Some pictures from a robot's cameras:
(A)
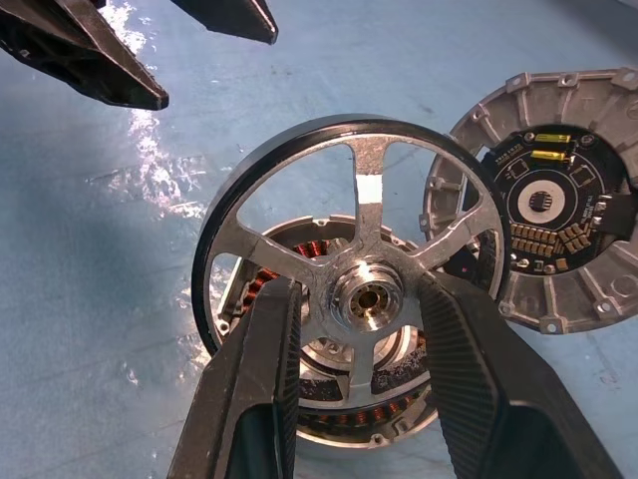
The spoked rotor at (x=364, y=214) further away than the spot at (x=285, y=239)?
No

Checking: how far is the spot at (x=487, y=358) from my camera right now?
About 6.4 cm

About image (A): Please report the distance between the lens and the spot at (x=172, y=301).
About 17.5 cm

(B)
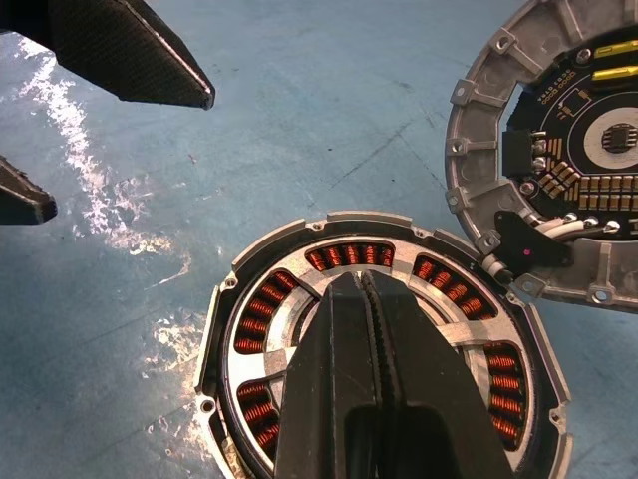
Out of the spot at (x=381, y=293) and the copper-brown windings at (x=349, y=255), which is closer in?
The spot at (x=381, y=293)

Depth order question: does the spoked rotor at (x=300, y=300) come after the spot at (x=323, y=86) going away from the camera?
No

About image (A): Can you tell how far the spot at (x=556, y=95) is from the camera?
About 13.2 cm

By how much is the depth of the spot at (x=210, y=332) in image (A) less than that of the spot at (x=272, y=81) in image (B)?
13.6 cm

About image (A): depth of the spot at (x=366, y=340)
About 10.2 cm

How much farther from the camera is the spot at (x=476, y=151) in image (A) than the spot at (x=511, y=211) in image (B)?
3.7 cm

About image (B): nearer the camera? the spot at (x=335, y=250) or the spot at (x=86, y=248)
The spot at (x=335, y=250)

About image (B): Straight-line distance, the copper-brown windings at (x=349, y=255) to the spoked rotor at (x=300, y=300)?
About 2.3 cm

